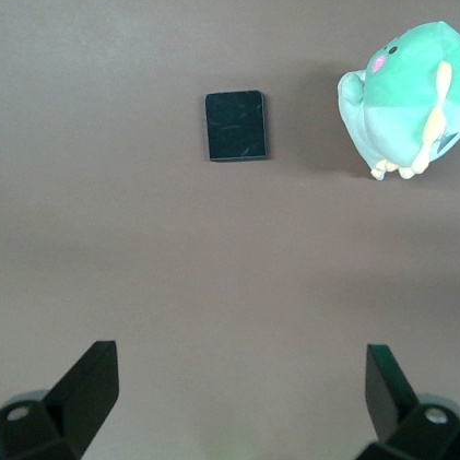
Q1. Report fingertip-to-green plush dinosaur range.
(a) 27.1 centimetres (b) 58.9 centimetres (c) 279.3 centimetres (d) 128.3 centimetres
A1. (a)

